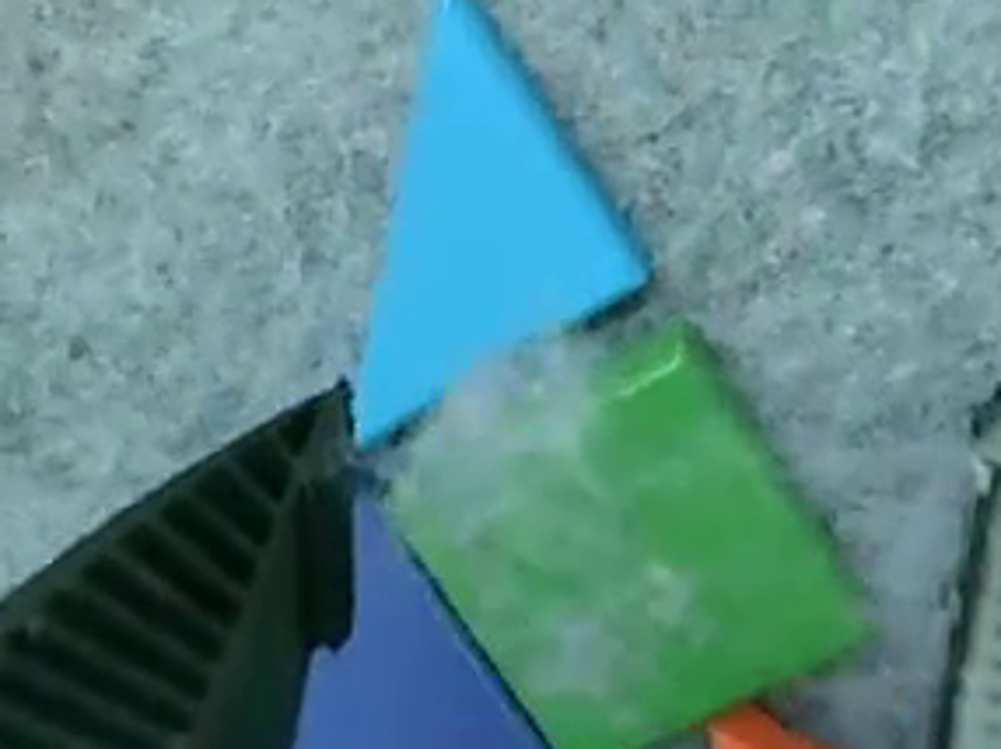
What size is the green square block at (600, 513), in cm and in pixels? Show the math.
Physical span ≈ 3.7 cm
Edges: (531, 403), (723, 708)
Apparent span = √((723 - 531)² + (708 - 403)²) = 360 px
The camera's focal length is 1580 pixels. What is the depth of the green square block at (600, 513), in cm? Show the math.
Depth = focal length · physical span / apparent span = 1580 · 3.7 / 360 = 16.2 cm
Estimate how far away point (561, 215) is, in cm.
14.4
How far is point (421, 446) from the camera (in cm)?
15.2
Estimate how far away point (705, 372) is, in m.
0.147
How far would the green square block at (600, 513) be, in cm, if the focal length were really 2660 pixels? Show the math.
Depth = focal length · physical span / apparent span = 2660 · 3.7 / 360 = 27.3 cm
